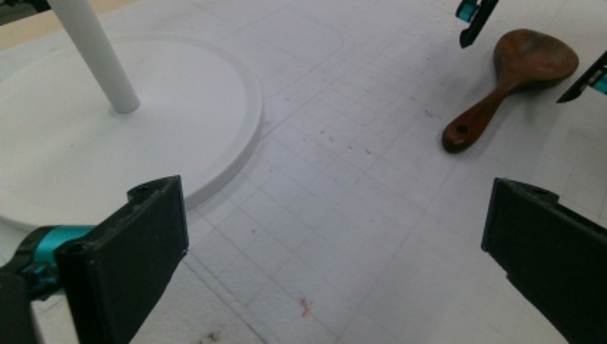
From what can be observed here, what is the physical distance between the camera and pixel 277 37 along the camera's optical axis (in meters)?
0.324

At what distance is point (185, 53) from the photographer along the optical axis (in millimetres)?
283

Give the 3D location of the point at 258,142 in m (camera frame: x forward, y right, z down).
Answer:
(0.236, -0.034, -0.022)

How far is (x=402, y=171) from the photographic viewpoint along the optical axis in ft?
0.743

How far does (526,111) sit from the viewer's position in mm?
275

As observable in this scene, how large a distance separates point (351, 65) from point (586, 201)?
21.5 centimetres

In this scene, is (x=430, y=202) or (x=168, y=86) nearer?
(x=430, y=202)

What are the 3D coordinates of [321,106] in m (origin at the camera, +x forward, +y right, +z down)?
(0.263, 0.015, -0.055)

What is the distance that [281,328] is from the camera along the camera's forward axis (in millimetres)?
160

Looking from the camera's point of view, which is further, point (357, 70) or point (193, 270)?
point (357, 70)

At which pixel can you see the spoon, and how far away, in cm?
[517, 73], 28.1 cm

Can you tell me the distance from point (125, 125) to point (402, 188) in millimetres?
205

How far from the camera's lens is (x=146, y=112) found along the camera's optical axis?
23.5 cm

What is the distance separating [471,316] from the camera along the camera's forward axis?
0.554 ft

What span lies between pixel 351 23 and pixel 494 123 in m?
0.188

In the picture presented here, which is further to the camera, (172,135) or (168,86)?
(168,86)

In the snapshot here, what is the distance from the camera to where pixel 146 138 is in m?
0.220

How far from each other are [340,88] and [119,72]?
0.569 feet
